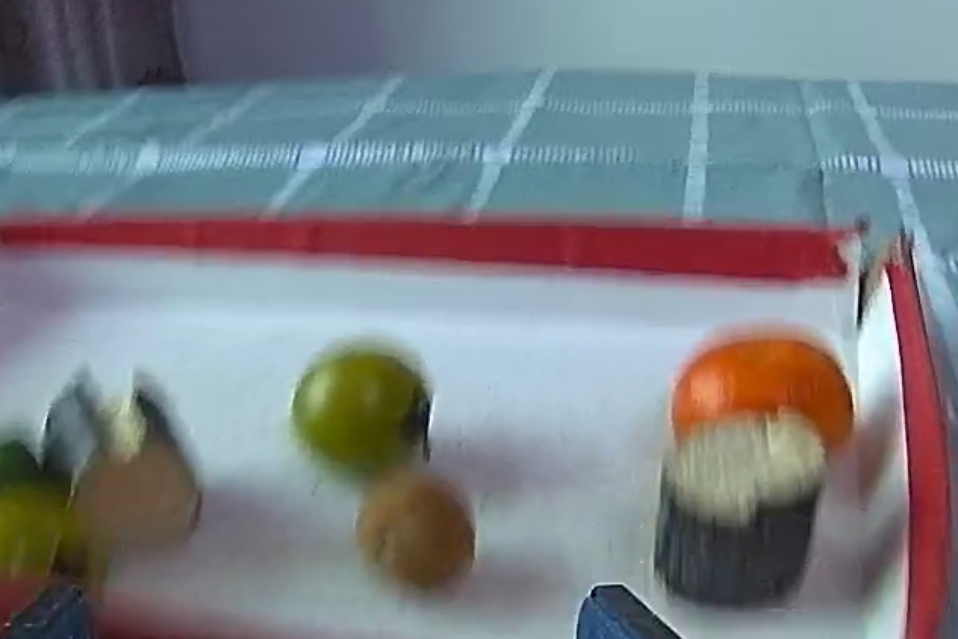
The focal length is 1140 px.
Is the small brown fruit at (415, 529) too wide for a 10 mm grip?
Yes.
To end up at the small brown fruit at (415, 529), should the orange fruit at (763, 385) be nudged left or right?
left
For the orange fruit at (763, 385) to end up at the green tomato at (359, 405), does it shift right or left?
left
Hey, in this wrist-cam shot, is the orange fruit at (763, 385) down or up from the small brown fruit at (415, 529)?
up
